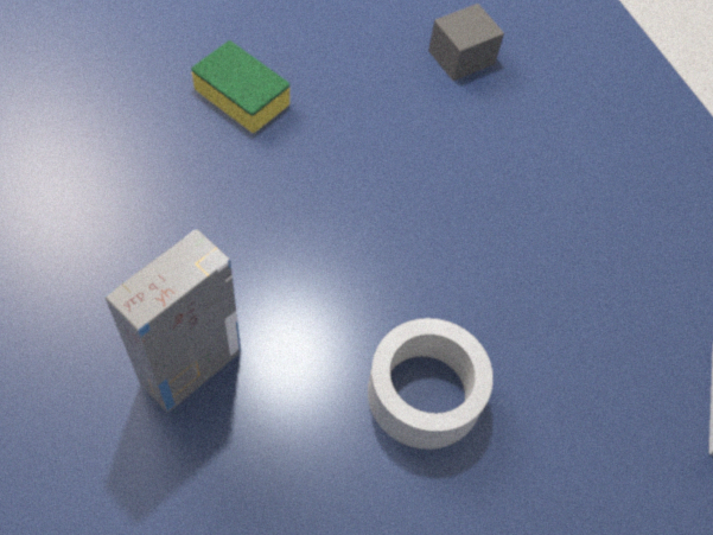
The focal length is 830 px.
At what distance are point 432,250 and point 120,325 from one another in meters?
0.337

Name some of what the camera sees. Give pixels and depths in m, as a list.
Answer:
- sponge (241,86): 0.893 m
- block (465,42): 0.931 m
- box (178,319): 0.631 m

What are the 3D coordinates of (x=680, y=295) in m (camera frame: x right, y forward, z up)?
(0.330, 0.838, -0.029)

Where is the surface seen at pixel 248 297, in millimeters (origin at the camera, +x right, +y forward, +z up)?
(-104, 802, -29)

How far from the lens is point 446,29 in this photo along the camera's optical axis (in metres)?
0.939

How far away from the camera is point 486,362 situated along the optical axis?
28.78 inches

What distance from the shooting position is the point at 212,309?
26.17 inches

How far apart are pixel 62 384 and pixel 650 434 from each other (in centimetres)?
53.8

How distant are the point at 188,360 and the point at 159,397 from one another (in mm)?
51

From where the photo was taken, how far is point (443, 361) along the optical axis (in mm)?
781

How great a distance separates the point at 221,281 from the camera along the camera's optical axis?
64.4 centimetres

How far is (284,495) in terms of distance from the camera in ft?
2.317

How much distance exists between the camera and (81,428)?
724mm

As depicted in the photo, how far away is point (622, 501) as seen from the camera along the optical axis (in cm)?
72.4
